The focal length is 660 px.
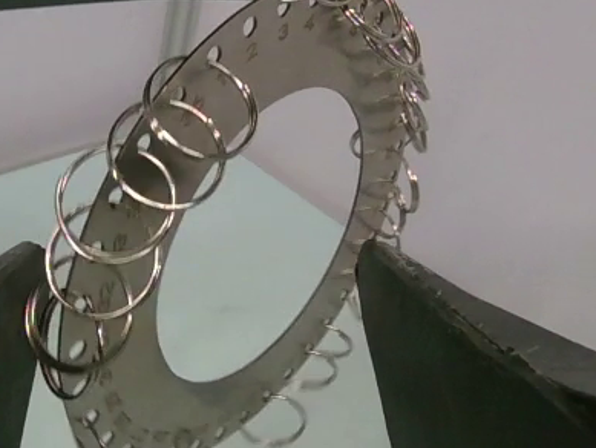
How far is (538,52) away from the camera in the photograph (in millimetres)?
606

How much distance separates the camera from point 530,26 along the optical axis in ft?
1.976

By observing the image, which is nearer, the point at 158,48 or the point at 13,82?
the point at 13,82

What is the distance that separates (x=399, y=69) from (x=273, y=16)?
2.23 inches

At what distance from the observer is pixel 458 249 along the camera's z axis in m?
0.715

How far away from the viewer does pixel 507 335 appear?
3.86 inches

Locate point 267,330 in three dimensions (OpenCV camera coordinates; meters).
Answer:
(-0.031, 0.098, 0.624)

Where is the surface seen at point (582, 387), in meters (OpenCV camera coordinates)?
(0.030, 0.017, 0.076)

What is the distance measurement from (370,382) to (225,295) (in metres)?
0.155

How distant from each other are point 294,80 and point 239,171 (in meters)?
0.675

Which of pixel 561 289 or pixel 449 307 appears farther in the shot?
pixel 561 289

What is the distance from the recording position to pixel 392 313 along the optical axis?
13.0 cm

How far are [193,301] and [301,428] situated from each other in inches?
6.13

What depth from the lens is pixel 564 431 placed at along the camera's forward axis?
72mm

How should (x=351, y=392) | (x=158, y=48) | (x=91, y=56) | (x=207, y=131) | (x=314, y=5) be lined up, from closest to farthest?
1. (x=207, y=131)
2. (x=314, y=5)
3. (x=351, y=392)
4. (x=91, y=56)
5. (x=158, y=48)

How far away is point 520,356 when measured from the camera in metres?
0.090

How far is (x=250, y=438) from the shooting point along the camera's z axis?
52.3 centimetres
